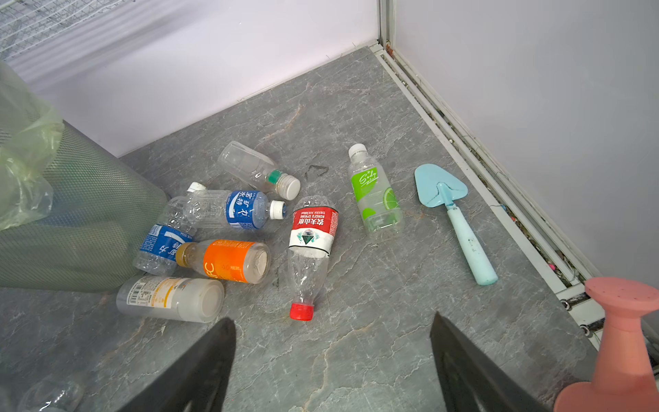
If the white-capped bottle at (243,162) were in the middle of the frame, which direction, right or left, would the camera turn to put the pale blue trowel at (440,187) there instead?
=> right
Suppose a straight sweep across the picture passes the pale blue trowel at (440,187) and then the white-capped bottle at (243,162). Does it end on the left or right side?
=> left
